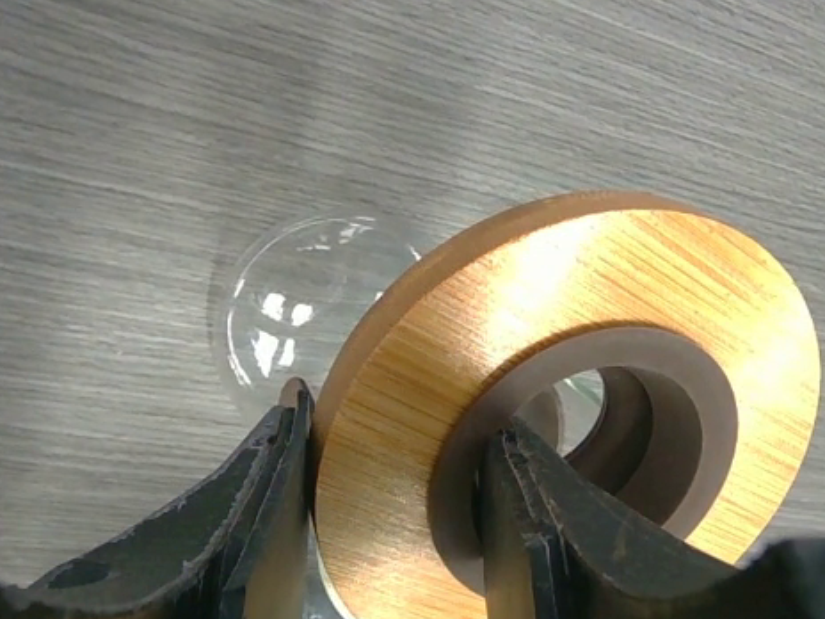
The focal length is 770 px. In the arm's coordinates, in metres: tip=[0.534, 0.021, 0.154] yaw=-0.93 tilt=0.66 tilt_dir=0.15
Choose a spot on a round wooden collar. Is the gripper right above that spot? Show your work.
Round wooden collar: pixel (607, 281)
Spot straight below the gripper: (399, 418)
Gap right in the image ≈ 0.025 m
Gap up in the image ≈ 0.031 m
Image right, in the arm's axes = (cos(yaw), sin(yaw)) = (cos(-0.93), sin(-0.93)) = (0.598, -0.802)
Image up, in the arm's axes = (-sin(yaw), cos(yaw)) = (0.802, 0.598)
Move = gap right × image right + gap up × image up = 0.025 × (0.598, -0.802) + 0.031 × (0.802, 0.598) = (0.040, -0.002) m
New position = tip + move = (0.534, 0.021) + (0.040, -0.002) = (0.574, 0.019) m
Distance to move = √(0.040² + (-0.002)²) = 0.040 m
Lined up (within 0.02 m)? 0.040 ≥ 0.02, so no
